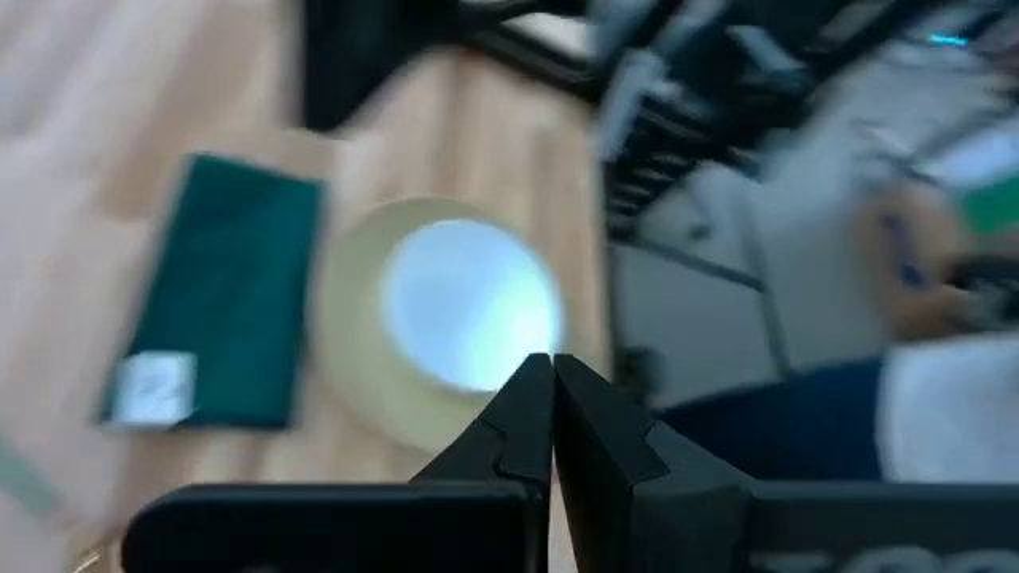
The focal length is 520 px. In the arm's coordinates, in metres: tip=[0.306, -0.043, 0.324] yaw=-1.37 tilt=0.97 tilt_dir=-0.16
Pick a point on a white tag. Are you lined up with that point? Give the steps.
White tag: pixel (153, 403)
Spot straight below the gripper: (316, 533)
Gap right in the picture ≈ -0.122 m
Gap up in the picture ≈ 0.073 m
Picture right, in the arm's axes = (cos(yaw), sin(yaw)) = (cos(-1.37), sin(-1.37)) = (0.199, -0.980)
Picture up, in the arm's axes = (-sin(yaw), cos(yaw)) = (0.980, 0.199)
Move = gap right × picture right + gap up × picture up = -0.122 × (0.199, -0.980) + 0.073 × (0.980, 0.199) = (0.047, 0.134) m
New position = tip + move = (0.306, -0.043) + (0.047, 0.134) = (0.353, 0.091) m
Distance to move = √(0.047² + 0.134²) = 0.142 m
Lined up (within 0.02 m)? 0.142 ≥ 0.02, so no
